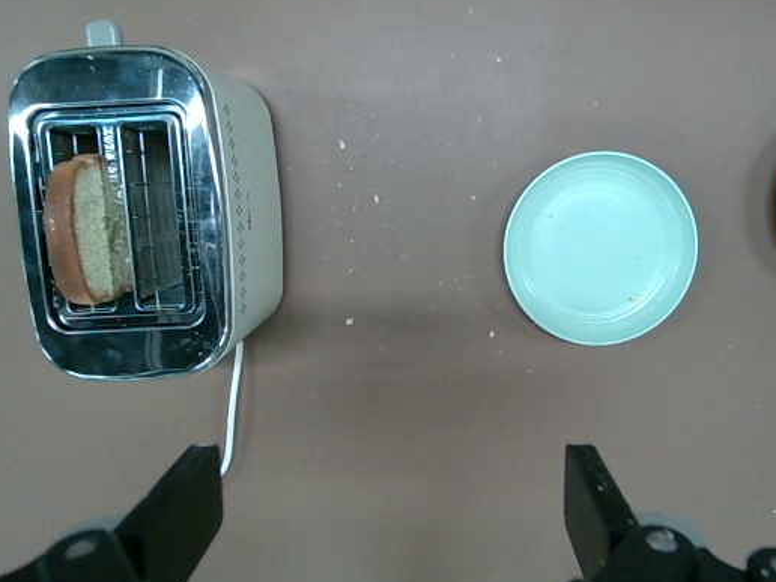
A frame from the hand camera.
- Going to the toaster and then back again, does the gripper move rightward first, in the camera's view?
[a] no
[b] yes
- a
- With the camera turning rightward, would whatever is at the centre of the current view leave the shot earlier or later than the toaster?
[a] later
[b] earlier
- a
